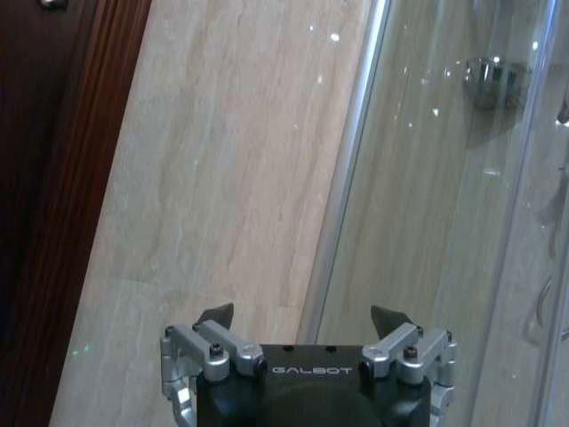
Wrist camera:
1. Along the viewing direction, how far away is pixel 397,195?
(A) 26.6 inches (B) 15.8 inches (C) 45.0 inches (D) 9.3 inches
A
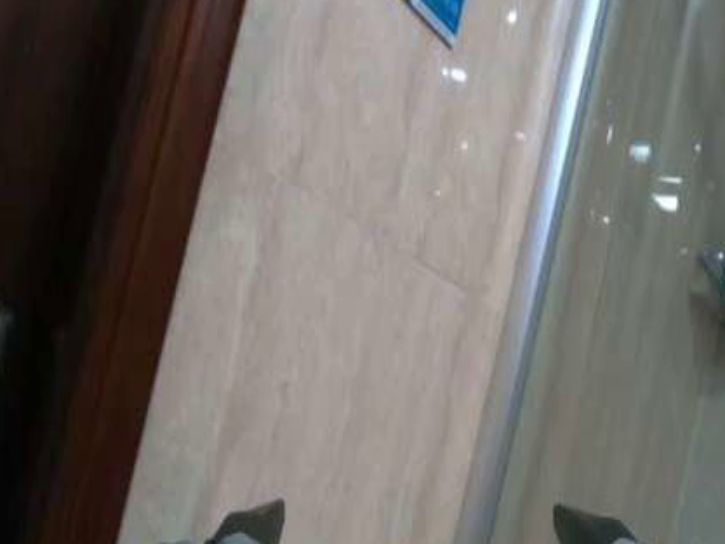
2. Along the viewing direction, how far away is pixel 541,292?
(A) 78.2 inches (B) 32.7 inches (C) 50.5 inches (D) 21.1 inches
B
